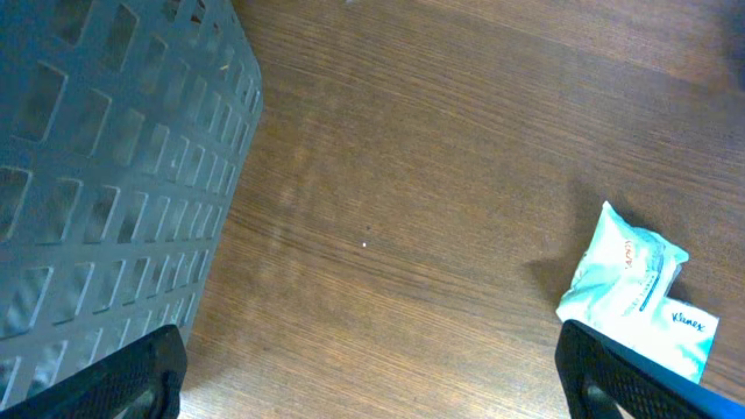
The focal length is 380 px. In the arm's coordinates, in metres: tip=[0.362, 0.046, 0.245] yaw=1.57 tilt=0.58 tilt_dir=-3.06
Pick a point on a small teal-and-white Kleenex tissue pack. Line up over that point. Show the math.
Small teal-and-white Kleenex tissue pack: at (614, 298)
Going straight down, the gripper lands at: (388, 280)
Gap right in the picture ≈ 0.183 m
Gap up in the picture ≈ -0.011 m
Picture right, in the arm's axes = (cos(yaw), sin(yaw)) = (cos(1.57), sin(1.57)) = (0.001, 1.000)
Picture up, in the arm's axes = (-sin(yaw), cos(yaw)) = (-1.000, 0.001)
Move = gap right × picture right + gap up × picture up = 0.183 × (0.001, 1.000) + (-0.011) × (-1.000, 0.001) = (0.011, 0.183) m
Target = tip + move = (0.362, 0.046) + (0.011, 0.183) = (0.373, 0.229) m
Distance to move = √(0.011² + 0.183²) = 0.183 m
Lined up before moving (within 0.02 m)? 0.183 ≥ 0.02, so no
